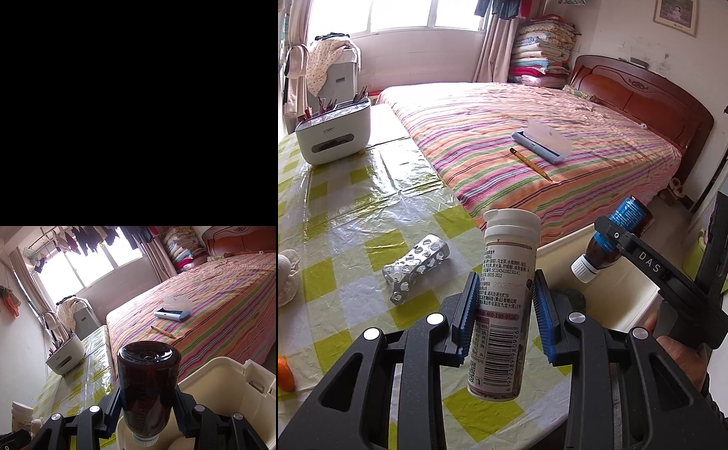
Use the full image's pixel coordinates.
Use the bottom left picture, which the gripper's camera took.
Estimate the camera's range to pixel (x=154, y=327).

approximately 41.8 centimeters

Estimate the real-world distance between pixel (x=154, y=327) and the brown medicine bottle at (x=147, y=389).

approximately 35.1 centimeters

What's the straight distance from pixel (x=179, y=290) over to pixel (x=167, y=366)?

approximately 76.6 centimeters

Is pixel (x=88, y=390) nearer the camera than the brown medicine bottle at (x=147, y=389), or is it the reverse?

the brown medicine bottle at (x=147, y=389)

